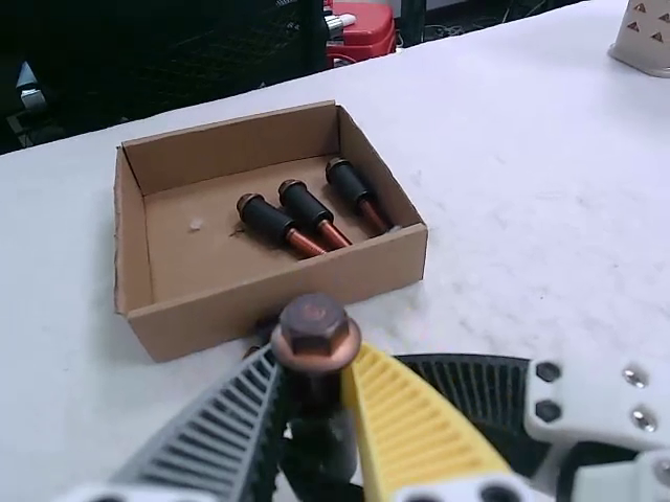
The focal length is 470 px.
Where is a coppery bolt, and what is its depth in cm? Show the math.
Location: (312, 321)
Edges: (280, 324), (348, 324)
Span in pixels = 348 - 280 = 68 px
Actual span ≈ 1.6 cm
Depth = focal length · actual span / span in pixels = 470 · 1.6 / 68 = 11.1 cm
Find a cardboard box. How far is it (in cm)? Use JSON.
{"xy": [171, 307], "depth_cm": 23.1}
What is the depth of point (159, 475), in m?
0.083
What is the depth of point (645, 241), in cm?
29.1
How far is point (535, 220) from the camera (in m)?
0.309
